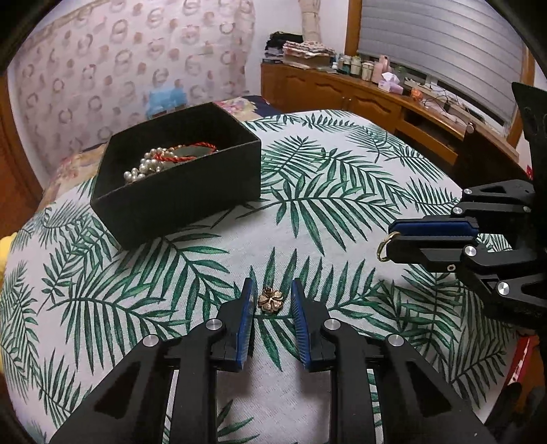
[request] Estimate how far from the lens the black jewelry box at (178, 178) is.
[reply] The black jewelry box at (178, 178) sits about 4.9 inches away.
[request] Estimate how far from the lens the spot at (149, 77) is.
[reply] The spot at (149, 77) sits about 47.8 inches away.
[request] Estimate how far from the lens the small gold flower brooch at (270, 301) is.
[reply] The small gold flower brooch at (270, 301) sits about 4.9 inches away.
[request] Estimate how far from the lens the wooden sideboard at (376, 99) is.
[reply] The wooden sideboard at (376, 99) sits about 38.1 inches away.
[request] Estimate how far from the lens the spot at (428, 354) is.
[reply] The spot at (428, 354) sits about 3.9 inches away.
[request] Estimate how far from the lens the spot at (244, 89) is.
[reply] The spot at (244, 89) sits about 69.2 inches away.
